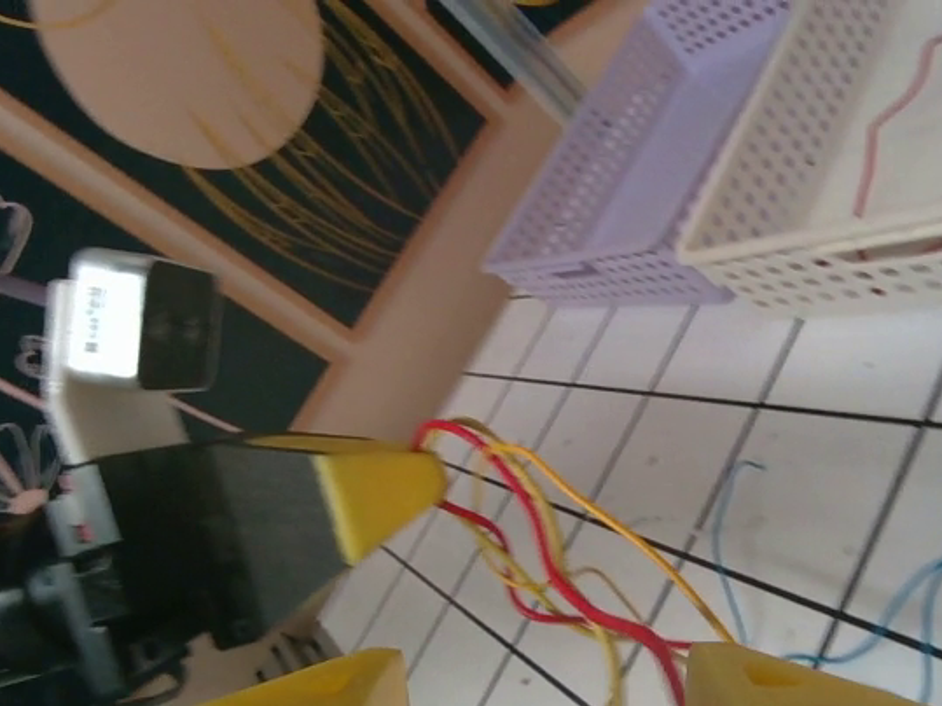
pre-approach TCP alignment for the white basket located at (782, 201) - 16 cm right, 0 cm up
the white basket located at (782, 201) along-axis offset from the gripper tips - 40 cm
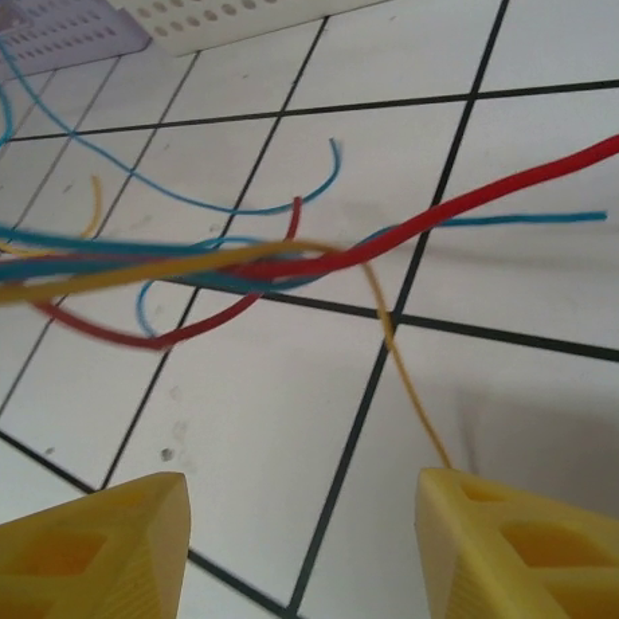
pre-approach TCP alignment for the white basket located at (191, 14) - 6 cm left, 9 cm up
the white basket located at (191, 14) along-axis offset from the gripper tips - 29 cm
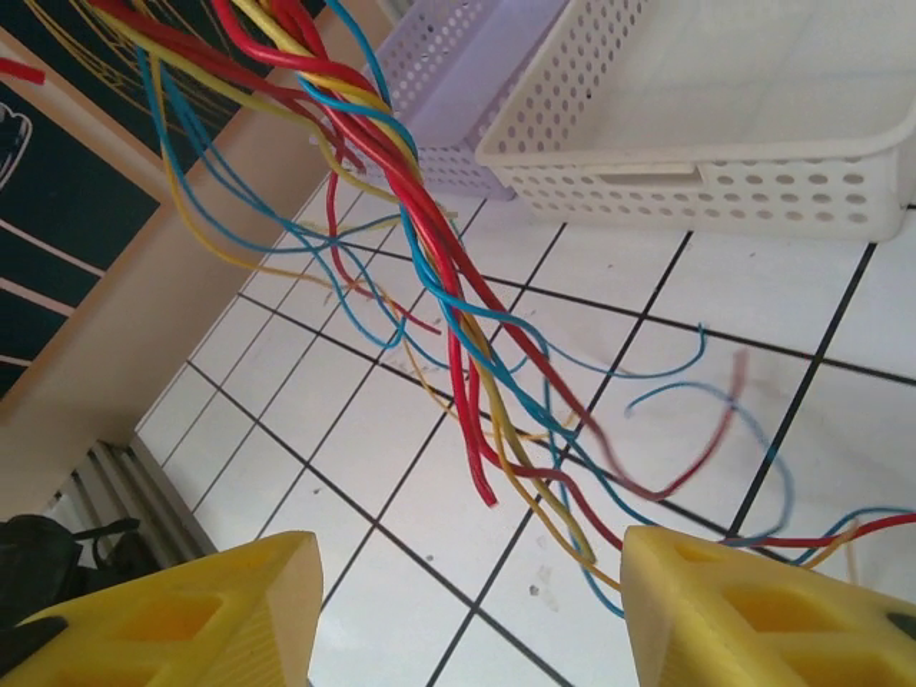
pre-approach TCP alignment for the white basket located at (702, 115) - 17 cm right, 4 cm up
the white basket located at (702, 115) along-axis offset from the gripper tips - 37 cm
